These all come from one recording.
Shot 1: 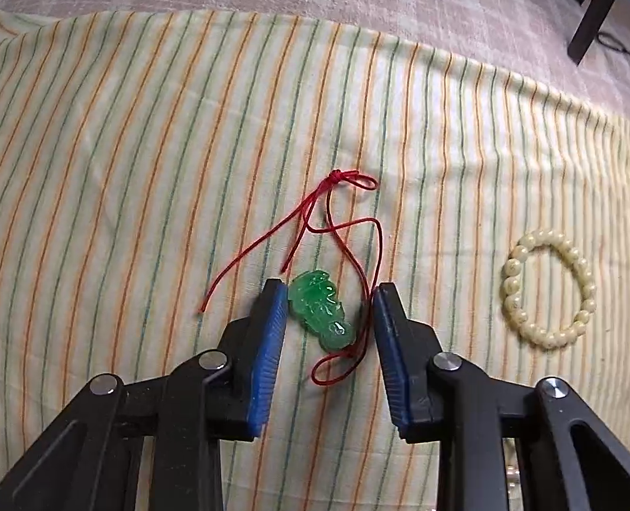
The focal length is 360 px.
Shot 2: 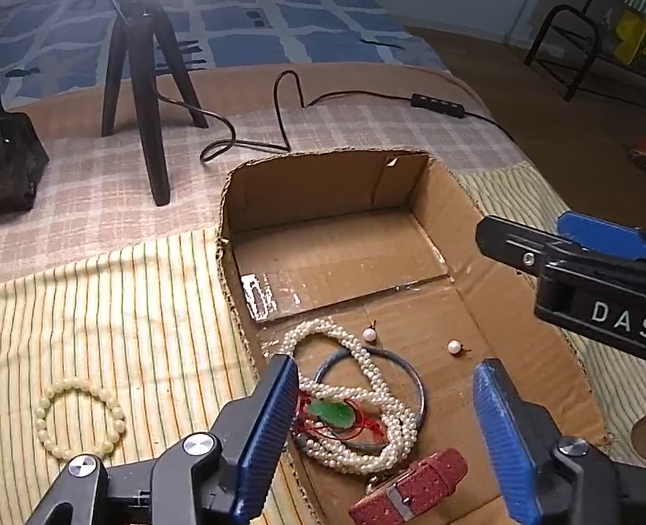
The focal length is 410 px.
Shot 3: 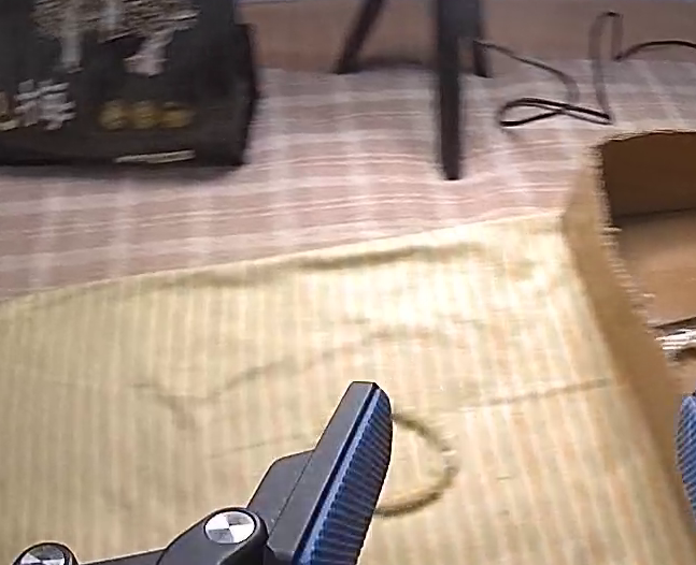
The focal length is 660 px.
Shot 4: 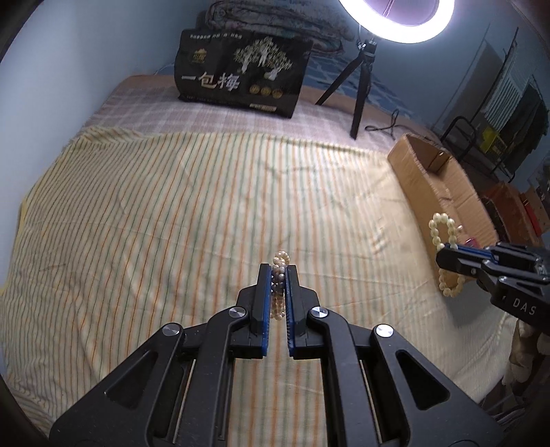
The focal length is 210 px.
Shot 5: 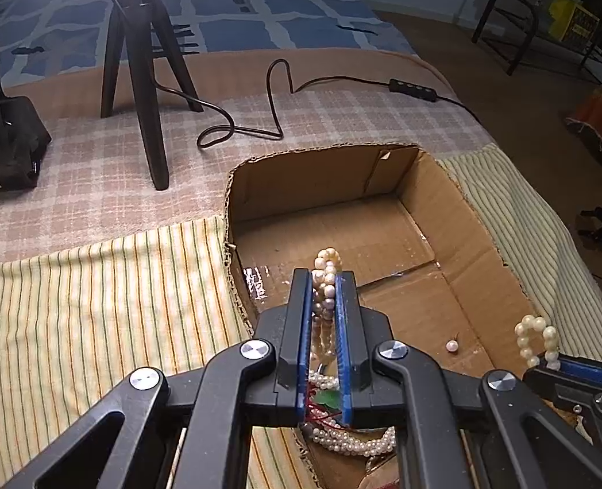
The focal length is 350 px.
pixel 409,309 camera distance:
255 millimeters
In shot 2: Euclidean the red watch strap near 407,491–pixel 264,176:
210 millimeters
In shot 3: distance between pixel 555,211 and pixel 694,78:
215 millimeters
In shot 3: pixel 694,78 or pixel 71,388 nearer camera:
pixel 71,388
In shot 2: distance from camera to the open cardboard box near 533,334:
236 millimeters
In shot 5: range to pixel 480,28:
1440 millimeters
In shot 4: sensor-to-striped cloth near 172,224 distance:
193 millimeters
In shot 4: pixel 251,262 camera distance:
191 millimeters
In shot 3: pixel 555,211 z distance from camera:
372 millimeters
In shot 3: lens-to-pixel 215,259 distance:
351 millimeters
